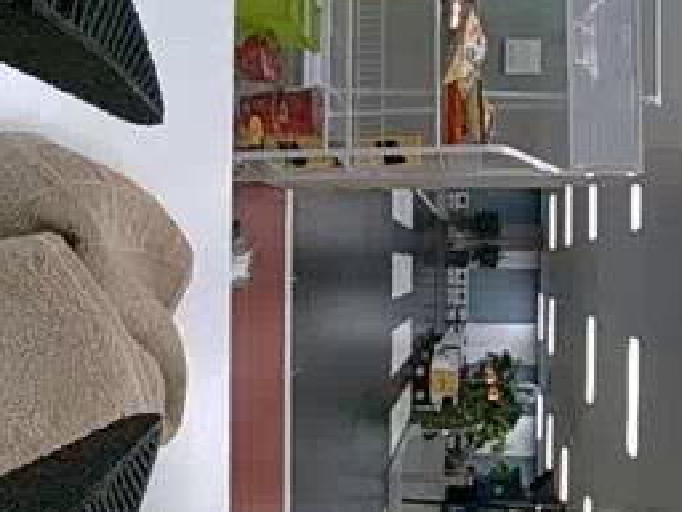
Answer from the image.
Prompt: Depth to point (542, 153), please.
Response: approx. 2.019 m

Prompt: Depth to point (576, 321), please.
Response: approx. 8.927 m

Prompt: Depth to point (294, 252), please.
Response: approx. 3.337 m

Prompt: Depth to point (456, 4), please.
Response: approx. 1.397 m

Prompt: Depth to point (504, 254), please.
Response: approx. 10.857 m

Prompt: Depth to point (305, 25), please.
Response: approx. 1.561 m

